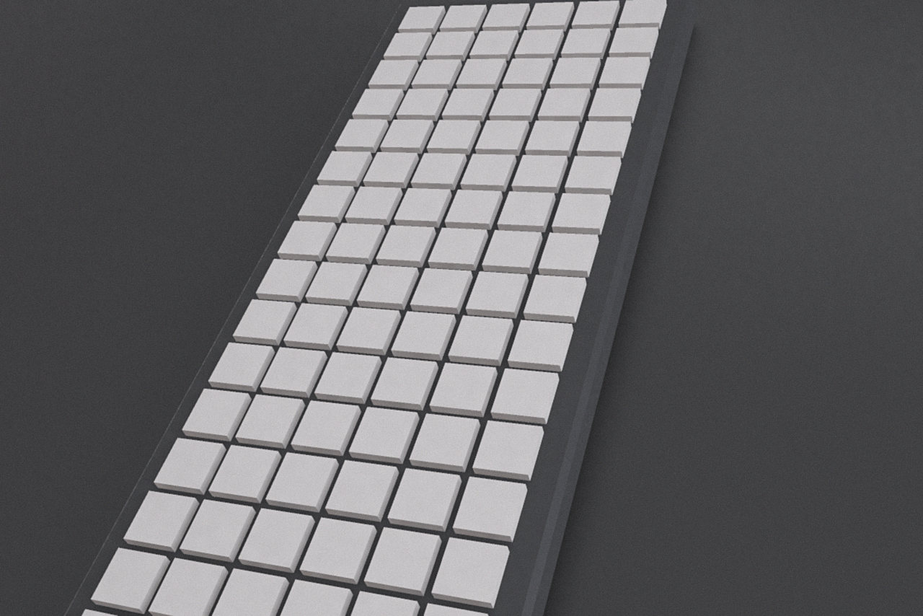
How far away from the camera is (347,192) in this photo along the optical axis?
1.272ft

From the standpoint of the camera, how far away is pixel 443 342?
0.33 meters

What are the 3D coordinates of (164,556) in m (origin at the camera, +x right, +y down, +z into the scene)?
(-0.083, 0.069, 0.298)

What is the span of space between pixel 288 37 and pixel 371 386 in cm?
23.9

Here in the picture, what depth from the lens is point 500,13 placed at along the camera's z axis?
1.459 feet

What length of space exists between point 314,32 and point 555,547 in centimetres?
30.4

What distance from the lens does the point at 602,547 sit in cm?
28.9

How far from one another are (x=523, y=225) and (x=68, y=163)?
23.0cm

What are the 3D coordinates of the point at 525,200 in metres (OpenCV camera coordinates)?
(0.022, -0.036, 0.363)

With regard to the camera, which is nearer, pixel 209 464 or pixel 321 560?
pixel 321 560

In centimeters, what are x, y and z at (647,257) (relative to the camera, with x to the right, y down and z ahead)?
(6.2, -1.7, 35.7)

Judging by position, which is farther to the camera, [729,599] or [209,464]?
[209,464]

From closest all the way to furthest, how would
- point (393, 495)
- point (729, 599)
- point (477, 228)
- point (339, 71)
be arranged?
point (729, 599) → point (393, 495) → point (477, 228) → point (339, 71)

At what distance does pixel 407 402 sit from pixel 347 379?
0.02m

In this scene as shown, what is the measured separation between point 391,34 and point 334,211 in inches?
4.45

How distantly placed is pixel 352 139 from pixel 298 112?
62 millimetres

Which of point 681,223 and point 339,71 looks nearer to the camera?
point 681,223

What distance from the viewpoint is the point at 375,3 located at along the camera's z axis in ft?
1.66

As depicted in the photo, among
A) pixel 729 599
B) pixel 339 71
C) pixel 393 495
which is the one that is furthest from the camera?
pixel 339 71

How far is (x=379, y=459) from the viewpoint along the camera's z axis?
30.6 centimetres

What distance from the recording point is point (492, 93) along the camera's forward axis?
41.0cm

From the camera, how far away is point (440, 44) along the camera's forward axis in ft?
1.44

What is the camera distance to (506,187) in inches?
14.75
